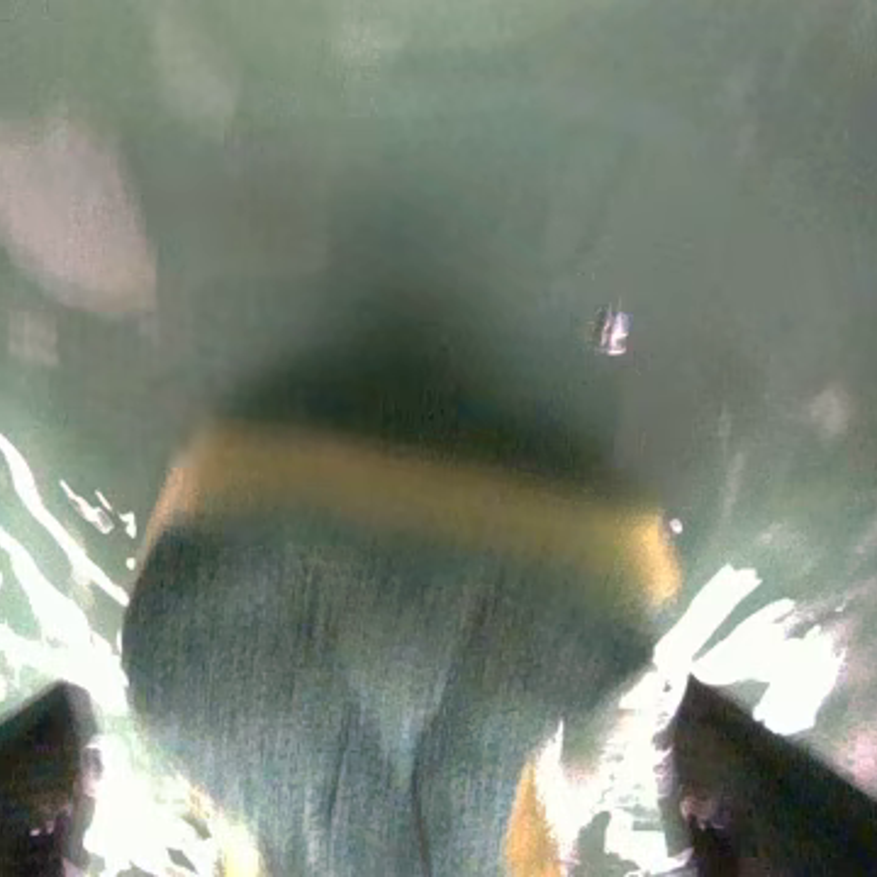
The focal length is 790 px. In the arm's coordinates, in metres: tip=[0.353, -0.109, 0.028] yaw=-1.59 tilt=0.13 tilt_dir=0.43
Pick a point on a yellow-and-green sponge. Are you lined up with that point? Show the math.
Yellow-and-green sponge: pixel (381, 610)
Going straight down, the gripper lands at: (382, 695)
Gap right in the image ≈ 0.000 m
Gap up in the image ≈ 0.011 m
Image right, in the arm's axes = (cos(yaw), sin(yaw)) = (cos(-1.59), sin(-1.59)) = (-0.019, -1.000)
Image up, in the arm's axes = (-sin(yaw), cos(yaw)) = (1.000, -0.019)
Move = gap right * image right + gap up * image up = 0.000 * (-0.019, -1.000) + 0.011 * (1.000, -0.019) = (0.011, 0.000) m
Goal = tip + move = (0.353, -0.109) + (0.011, 0.000) = (0.364, -0.109) m
Length of the move = sqrt(0.011^2 + 0.000^2) = 0.011 m
Lined up (within 0.02 m)? 0.011 < 0.02, so yes
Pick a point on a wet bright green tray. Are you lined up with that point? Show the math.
Wet bright green tray: pixel (405, 193)
Going straight down, the gripper lands at: (382, 695)
Gap right in the image ≈ 0.002 m
Gap up in the image ≈ 0.060 m
Image right, in the arm's axes = (cos(yaw), sin(yaw)) = (cos(-1.59), sin(-1.59)) = (-0.019, -1.000)
Image up, in the arm's axes = (-sin(yaw), cos(yaw)) = (1.000, -0.019)
Move = gap right * image right + gap up * image up = 0.002 * (-0.019, -1.000) + 0.060 * (1.000, -0.019) = (0.060, -0.003) m
Goal = tip + move = (0.353, -0.109) + (0.060, -0.003) = (0.413, -0.112) m
Length of the move = sqrt(0.060^2 + (-0.003)^2) = 0.060 m
Lined up (within 0.02 m)? 0.060 >= 0.02, so no
